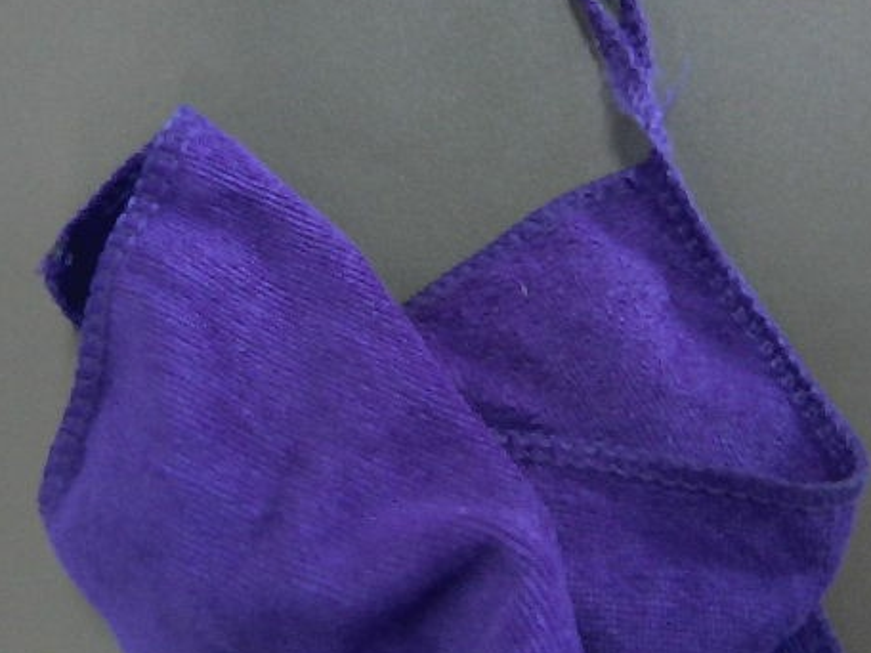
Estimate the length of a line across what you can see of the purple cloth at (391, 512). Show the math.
Actual size ≈ 13.9 cm
Edge pixels: (114, 632), (786, 343)
Size in pixels = sqrt((786 - 114)^2 + (632 - 343)^2) = 732 px
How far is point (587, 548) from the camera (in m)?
0.161
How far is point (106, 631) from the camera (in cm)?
18.5
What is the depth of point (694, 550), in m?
0.162
